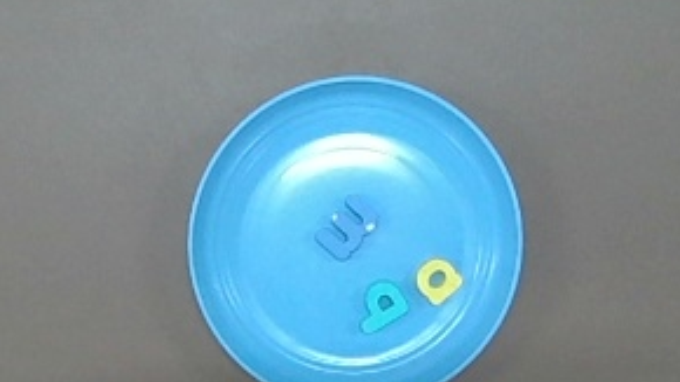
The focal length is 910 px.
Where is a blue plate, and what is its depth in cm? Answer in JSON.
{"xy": [270, 333], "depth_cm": 56.1}
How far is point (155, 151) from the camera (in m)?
0.558
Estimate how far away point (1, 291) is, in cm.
57.3
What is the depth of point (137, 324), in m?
0.574
